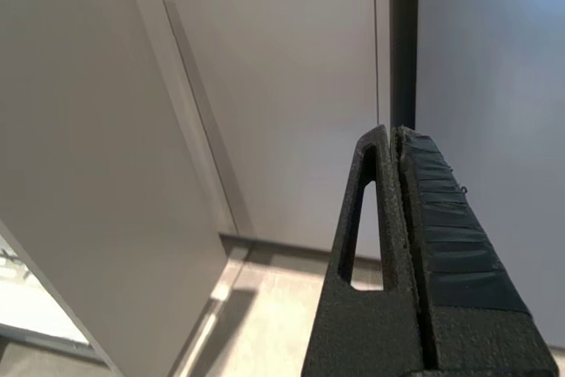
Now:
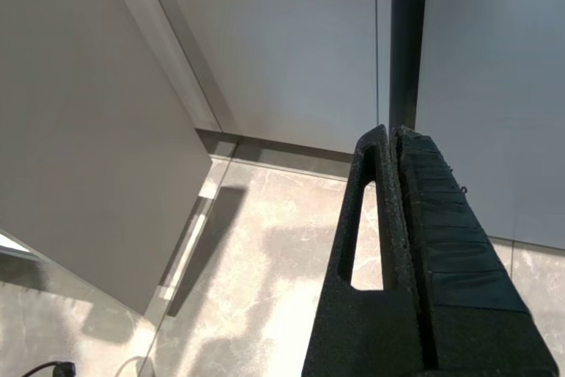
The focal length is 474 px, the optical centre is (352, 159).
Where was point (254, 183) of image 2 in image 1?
[264, 286]
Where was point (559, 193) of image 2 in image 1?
[547, 282]
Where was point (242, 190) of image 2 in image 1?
[252, 292]
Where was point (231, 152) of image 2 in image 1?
[245, 257]
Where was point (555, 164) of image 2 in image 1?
[538, 251]
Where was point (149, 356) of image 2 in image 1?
out of view
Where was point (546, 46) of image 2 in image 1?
[513, 139]
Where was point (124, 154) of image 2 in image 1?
[156, 238]
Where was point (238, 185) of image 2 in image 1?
[249, 288]
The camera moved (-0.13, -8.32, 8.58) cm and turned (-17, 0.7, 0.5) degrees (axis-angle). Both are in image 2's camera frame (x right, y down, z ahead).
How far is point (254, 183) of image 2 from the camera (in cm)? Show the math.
Match in image 1: (264, 286)
Lens distortion: small
With the camera's turn undone = (264, 286) rotated by (17, -0.7, -0.5) degrees = (262, 143)
Parallax in y = 143 - 183 = -40 px
Pixels from centre = 143 - 159 = -16 px
Depth = (focal length · move down - pixels from centre · move ahead) / parallax = (474 · (-8.32) - (-16) · 8.58) / (-40) = (-3943.68 - (-137.28)) / (-40) = -3806.4 / (-40) = 95.2 cm
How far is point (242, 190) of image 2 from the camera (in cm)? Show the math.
Match in image 1: (252, 292)
Lens distortion: small
With the camera's turn undone = (252, 292) rotated by (17, -0.7, -0.5) degrees = (250, 149)
Parallax in y = 149 - 190 = -41 px
Pixels from centre = 149 - 159 = -10 px
Depth = (focal length · move down - pixels from centre · move ahead) / parallax = (474 · (-8.32) - (-10) · 8.58) / (-41) = (-3943.68 - (-85.8)) / (-41) = -3857.88 / (-41) = 94.1 cm
